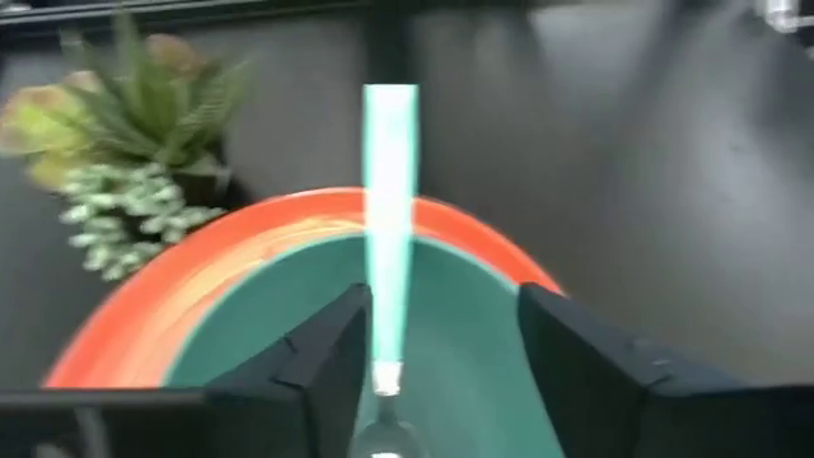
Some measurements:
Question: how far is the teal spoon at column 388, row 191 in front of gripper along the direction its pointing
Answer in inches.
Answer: 2.4 inches.

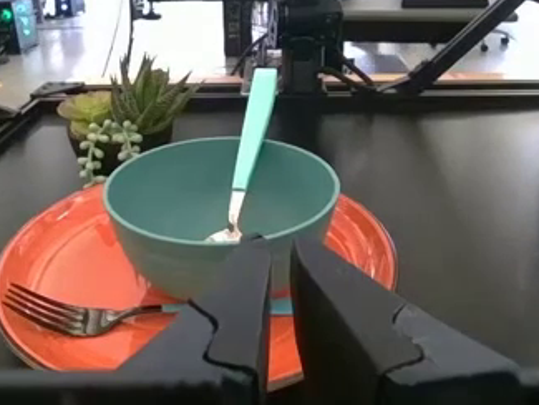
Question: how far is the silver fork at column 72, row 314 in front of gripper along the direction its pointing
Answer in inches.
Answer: 7.0 inches.

